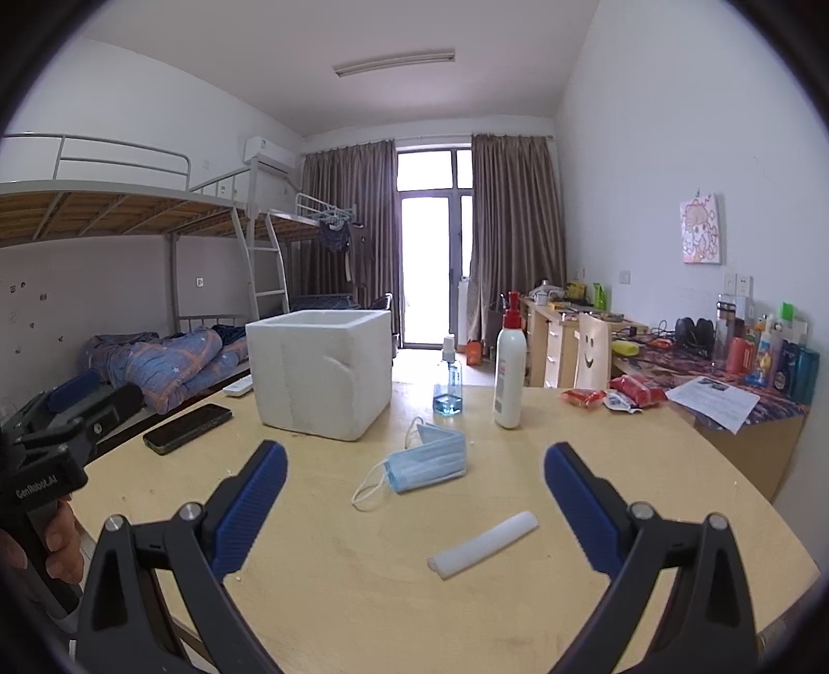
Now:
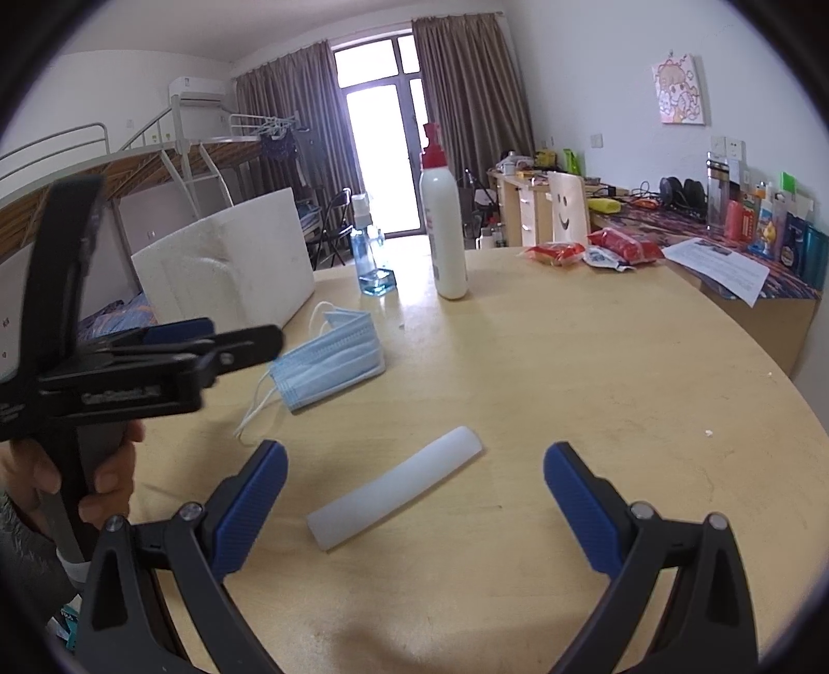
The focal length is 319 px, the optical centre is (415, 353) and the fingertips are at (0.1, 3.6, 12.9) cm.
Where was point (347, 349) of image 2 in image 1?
[445, 455]
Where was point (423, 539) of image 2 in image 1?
[506, 573]
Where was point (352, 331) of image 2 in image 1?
[450, 444]
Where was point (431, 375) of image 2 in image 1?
[498, 480]
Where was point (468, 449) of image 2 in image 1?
[530, 523]
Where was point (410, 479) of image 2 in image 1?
[495, 538]
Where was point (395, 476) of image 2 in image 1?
[488, 537]
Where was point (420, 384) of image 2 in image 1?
[492, 486]
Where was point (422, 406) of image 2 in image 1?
[495, 500]
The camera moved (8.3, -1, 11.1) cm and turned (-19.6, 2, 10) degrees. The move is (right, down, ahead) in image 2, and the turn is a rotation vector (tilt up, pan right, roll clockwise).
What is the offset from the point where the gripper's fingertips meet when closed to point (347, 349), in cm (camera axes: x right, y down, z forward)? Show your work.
In image 1: (445, 455)
Lens distortion: small
Without the rotation = (445, 455) rotated by (19.6, -2, -10) degrees = (440, 338)
Parallax in x = 440 − 347 = 93 px
Pixels from centre = 440 − 415 = 25 px
Depth = (focal length × move right − pixels from centre × move ahead) / parallax = (319 × 8.3 − 25 × 11.1) / 93 = (2647.7 − 277.5) / 93 = 2370.2 / 93 = 25.5 cm
Right of the camera = (x − centre x) × depth / focal length = (347 − 415) × 25.5 / 319 = -5.4 cm
Down from the camera = (y − centre y) × depth / focal length = (349 − 353) × 25.5 / 319 = -0.3 cm
From the fingertips = (right, down, depth) − fingertips = (-5.4, -0.3, 25.5) − (0.1, 3.6, 12.9) = (-5.5, -3.9, 12.6) cm
Between the fingers? no
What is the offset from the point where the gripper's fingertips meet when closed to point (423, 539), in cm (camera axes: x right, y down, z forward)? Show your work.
In image 1: (506, 573)
Lens distortion: too large to triangulate
Estimated depth ≈ 13.9 cm
Right of the camera ≈ 0.4 cm
Down from the camera ≈ 9.3 cm
From the fingertips = (right, down, depth) − fingertips = (0.4, 9.3, 13.9) − (0.1, 3.6, 12.9) = (0.3, 5.7, 1.0) cm
Between the fingers? no
